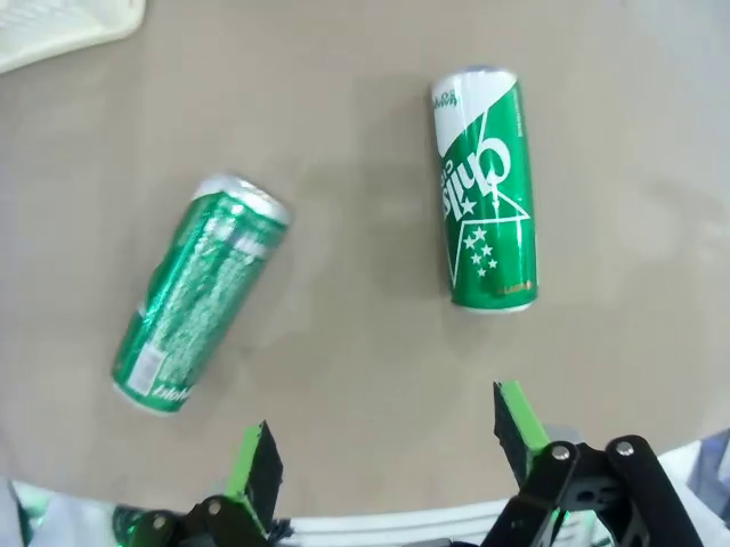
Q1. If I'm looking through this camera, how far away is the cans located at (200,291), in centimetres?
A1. 19.8 centimetres

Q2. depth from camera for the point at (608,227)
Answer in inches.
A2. 11.7 inches

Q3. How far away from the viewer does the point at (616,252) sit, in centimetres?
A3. 30.3 centimetres

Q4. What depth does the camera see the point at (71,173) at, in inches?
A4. 8.2 inches

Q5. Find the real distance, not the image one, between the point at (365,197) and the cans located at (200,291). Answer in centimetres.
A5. 11.5 centimetres

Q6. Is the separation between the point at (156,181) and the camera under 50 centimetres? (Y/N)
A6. Y

